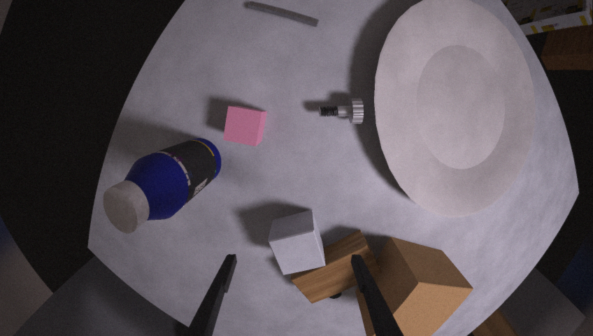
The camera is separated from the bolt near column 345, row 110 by 7.7 in.
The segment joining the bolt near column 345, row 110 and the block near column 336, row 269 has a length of 6.2 in.
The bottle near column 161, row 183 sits 5.1 in from the camera.
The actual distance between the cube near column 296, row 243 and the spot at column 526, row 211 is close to 15.2 in.
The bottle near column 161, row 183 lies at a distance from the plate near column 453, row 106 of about 10.9 in.
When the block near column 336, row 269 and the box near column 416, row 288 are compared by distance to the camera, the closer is the box.
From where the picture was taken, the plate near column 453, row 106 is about 7.9 in away.
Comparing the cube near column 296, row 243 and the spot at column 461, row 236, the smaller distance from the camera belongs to the cube near column 296, row 243.
